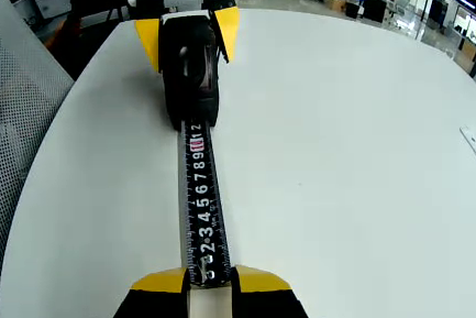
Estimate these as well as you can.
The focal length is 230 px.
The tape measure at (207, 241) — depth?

13 centimeters

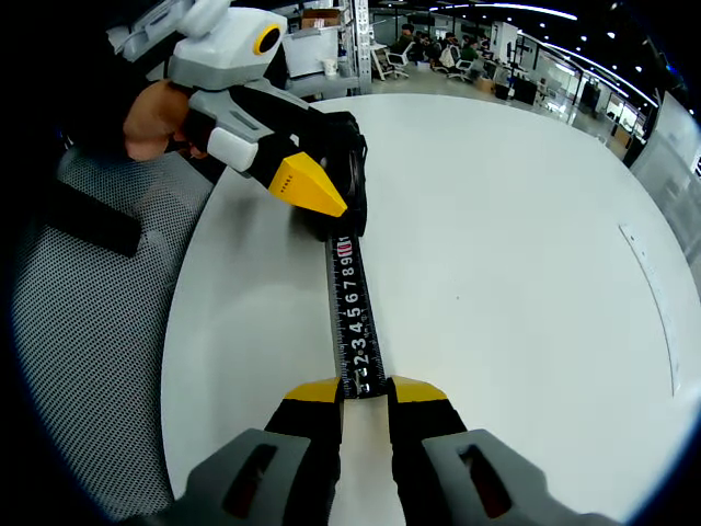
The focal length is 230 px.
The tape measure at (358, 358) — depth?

12 centimeters

